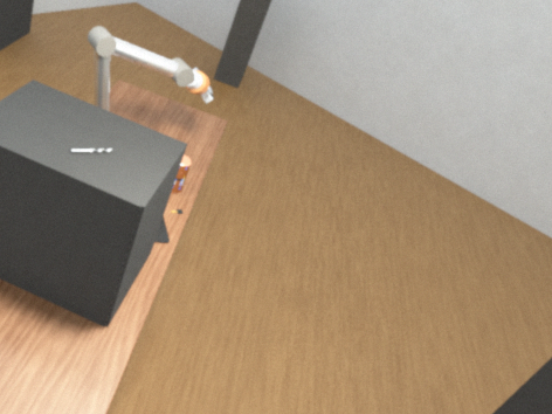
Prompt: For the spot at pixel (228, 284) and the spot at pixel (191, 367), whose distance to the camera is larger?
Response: spot at pixel (228, 284)

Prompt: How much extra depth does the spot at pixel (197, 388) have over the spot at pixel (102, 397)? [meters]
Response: 1.21

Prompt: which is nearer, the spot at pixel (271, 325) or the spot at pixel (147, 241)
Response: spot at pixel (147, 241)

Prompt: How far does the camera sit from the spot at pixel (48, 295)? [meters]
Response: 1.29

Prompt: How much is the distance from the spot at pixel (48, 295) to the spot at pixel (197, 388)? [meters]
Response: 1.25

